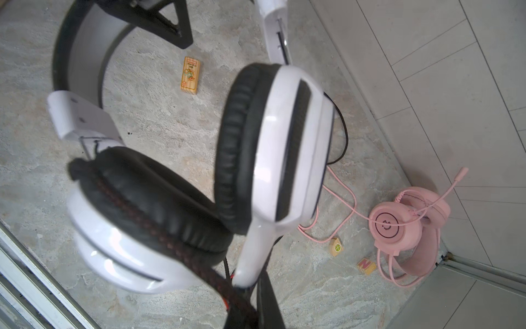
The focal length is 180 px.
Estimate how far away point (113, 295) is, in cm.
33.1
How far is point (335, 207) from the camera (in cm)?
44.8
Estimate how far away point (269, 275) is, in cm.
40.4
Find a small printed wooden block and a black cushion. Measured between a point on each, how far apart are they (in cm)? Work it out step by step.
Small printed wooden block: at (192, 64), depth ≈ 35.7 cm
Black cushion: at (245, 104), depth ≈ 8.2 cm
Gap in the image plane ≈ 20.7 cm
Depth gap = 35.7 - 8.2 = 27.5 cm
Straight-line distance = √(gap in the image plane² + depth gap²) = √(20.7² + 27.5²) = 34.4 cm
